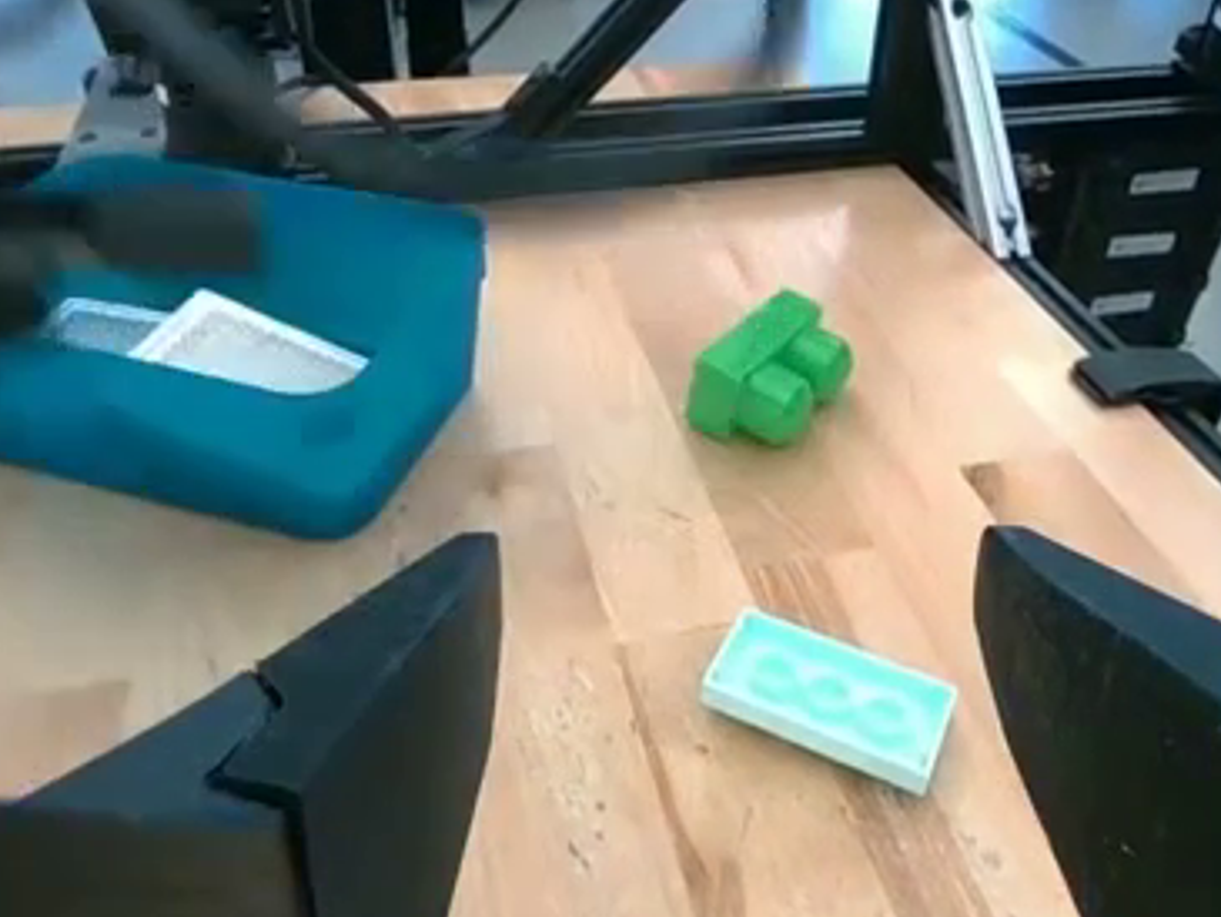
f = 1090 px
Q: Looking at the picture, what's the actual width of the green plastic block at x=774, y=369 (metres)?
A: 0.059 m
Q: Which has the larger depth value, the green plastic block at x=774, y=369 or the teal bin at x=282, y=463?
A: the green plastic block
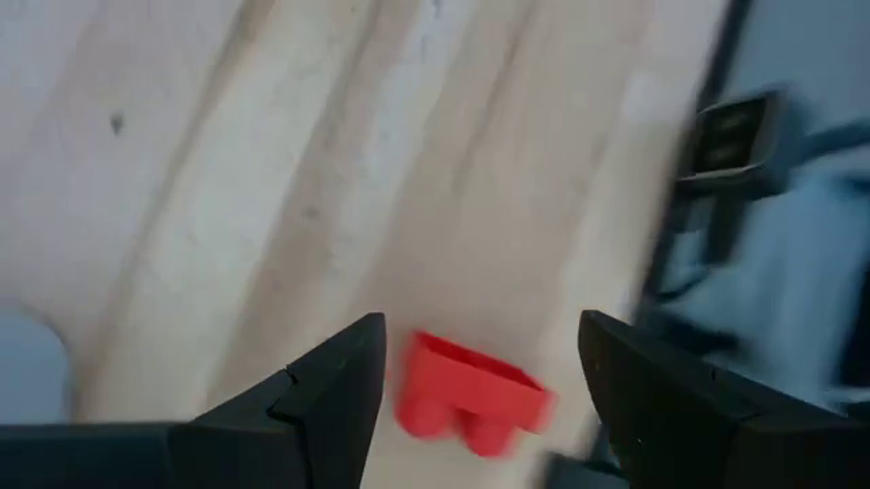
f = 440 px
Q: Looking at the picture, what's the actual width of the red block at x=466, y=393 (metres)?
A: 0.036 m
